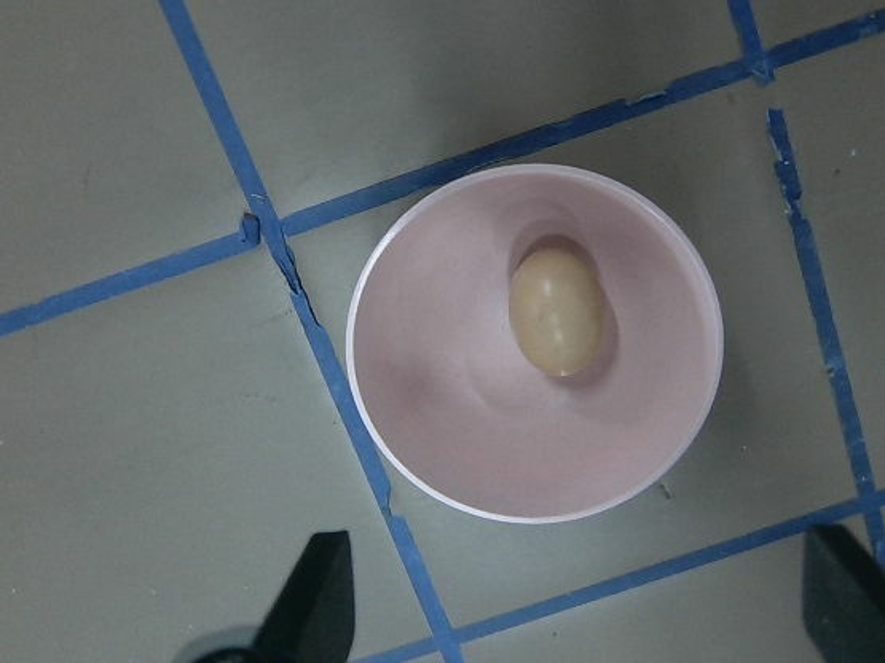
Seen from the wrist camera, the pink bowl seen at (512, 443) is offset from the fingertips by 14 millimeters to the left.
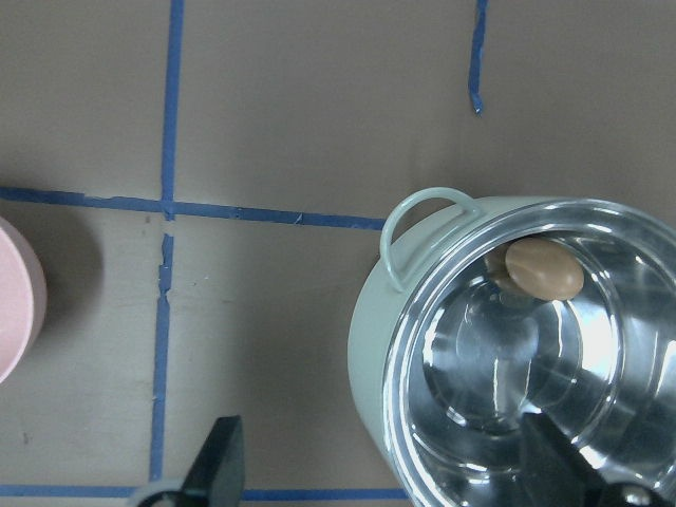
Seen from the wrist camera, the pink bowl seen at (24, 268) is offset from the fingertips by 227 millimeters to the left.
